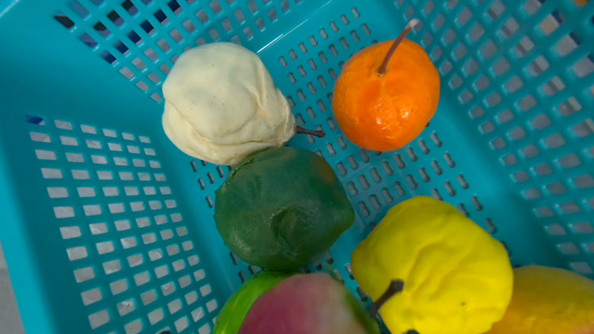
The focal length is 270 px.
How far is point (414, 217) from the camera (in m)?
0.128
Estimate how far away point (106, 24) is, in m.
0.162
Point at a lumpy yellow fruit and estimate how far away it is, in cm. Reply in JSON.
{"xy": [432, 269], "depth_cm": 11.9}
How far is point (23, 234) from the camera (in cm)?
12.0
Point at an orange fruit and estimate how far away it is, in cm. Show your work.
Position in the image: (385, 97)
Edge pixels: (363, 49), (415, 137)
Span in the image = √((415 − 363)² + (137 − 49)²) = 102 px
True span ≈ 5.7 cm
Depth = focal length × true span / span in the image = 270 × 5.7 / 102 = 15.1 cm
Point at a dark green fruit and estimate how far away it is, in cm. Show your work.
Position in the image: (282, 206)
Edge pixels: (225, 245), (334, 172)
Span in the image = √((334 − 225)² + (245 − 172)²) = 131 px
True span ≈ 7.0 cm
Depth = focal length × true span / span in the image = 270 × 7.0 / 131 = 14.4 cm
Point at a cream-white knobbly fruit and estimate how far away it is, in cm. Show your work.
Position in the image: (223, 101)
Edge pixels: (163, 128), (272, 81)
Span in the image = √((272 − 163)² + (128 − 81)²) = 119 px
True span ≈ 7.0 cm
Depth = focal length × true span / span in the image = 270 × 7.0 / 119 = 15.9 cm
